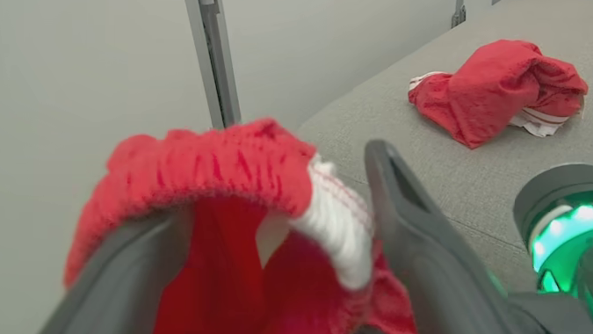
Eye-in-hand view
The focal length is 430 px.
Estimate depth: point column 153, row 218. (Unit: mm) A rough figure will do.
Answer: 87 millimetres
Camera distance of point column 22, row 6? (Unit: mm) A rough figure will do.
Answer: 502 millimetres
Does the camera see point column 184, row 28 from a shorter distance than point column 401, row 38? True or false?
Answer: true
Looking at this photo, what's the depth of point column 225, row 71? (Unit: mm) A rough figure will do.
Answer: 790 millimetres
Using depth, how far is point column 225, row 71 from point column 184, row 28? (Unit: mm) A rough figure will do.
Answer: 123 millimetres
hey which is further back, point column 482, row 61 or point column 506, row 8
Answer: point column 506, row 8
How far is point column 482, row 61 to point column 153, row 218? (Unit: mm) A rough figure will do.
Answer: 483 millimetres
